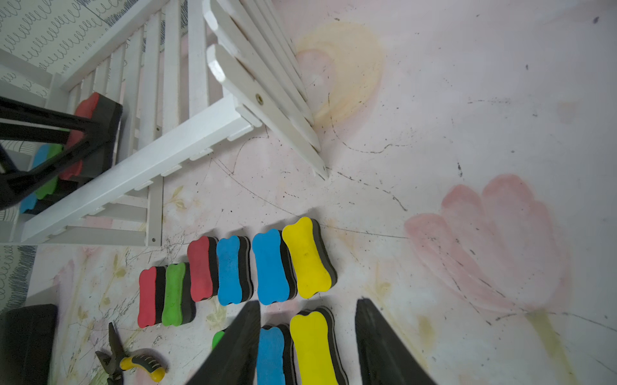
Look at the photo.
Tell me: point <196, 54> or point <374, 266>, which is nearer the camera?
point <196, 54>
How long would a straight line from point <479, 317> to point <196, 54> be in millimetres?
304
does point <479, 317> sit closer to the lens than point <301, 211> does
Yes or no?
yes
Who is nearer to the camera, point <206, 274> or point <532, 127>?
point <532, 127>
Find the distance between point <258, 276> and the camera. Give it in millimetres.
236
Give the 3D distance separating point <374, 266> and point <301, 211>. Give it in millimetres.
96
